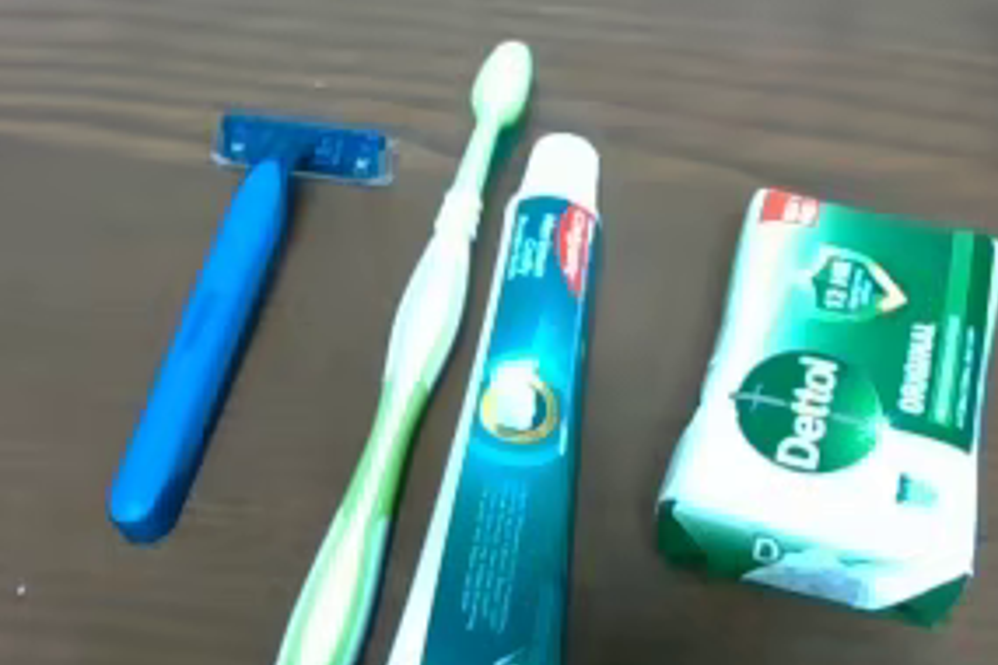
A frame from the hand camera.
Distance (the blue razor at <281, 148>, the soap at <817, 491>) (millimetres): 161
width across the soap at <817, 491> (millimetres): 51
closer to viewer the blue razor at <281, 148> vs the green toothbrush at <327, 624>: green toothbrush
